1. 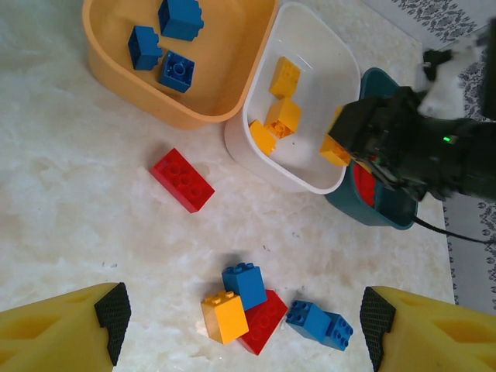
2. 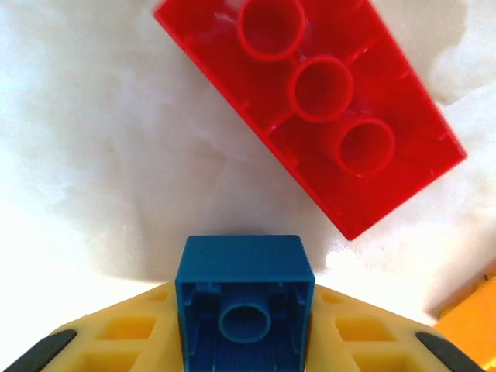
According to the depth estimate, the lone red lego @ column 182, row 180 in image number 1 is 316mm from the camera.
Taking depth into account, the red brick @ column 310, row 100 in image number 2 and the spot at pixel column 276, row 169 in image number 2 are 29mm apart.
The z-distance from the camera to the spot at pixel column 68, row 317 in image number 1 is 68mm.
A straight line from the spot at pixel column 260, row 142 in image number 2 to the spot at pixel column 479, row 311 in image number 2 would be 88mm long.
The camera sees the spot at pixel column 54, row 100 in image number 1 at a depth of 281mm.
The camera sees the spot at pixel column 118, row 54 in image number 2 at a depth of 78mm.
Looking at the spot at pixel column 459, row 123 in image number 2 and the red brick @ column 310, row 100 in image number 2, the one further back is the spot at pixel column 459, row 123 in image number 2.
